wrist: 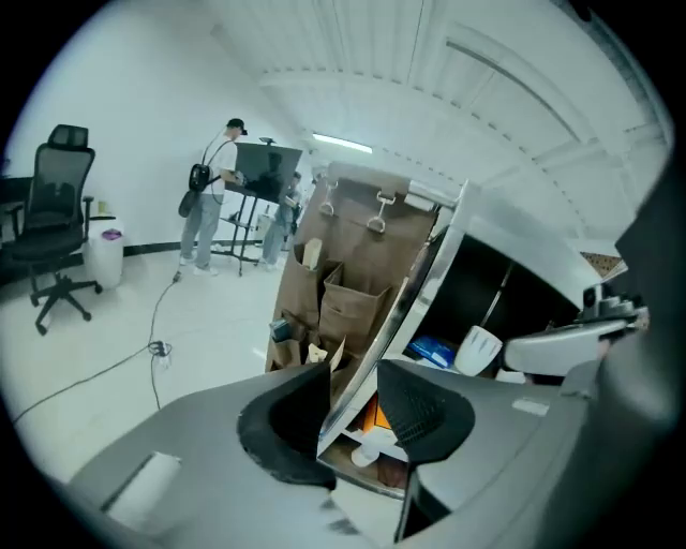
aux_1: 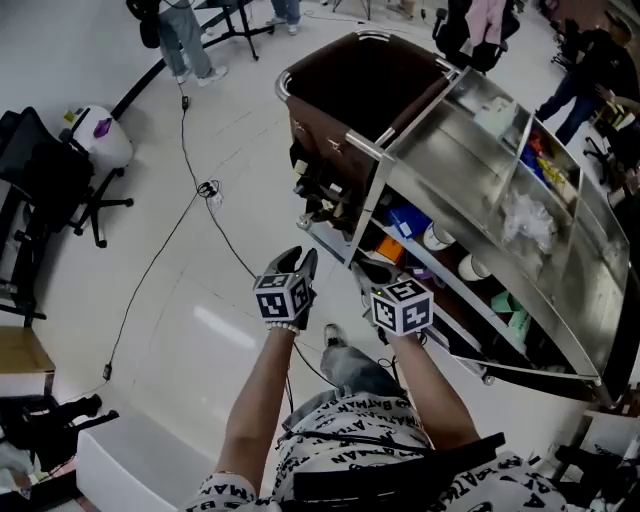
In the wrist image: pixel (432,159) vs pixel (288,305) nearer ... Pixel (288,305).
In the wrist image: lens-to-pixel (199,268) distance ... 1443 millimetres.
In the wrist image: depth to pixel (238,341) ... 964 millimetres.
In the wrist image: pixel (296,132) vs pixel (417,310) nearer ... Pixel (417,310).
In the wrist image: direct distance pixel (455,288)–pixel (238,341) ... 1304 millimetres.
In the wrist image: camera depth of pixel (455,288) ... 562 millimetres.
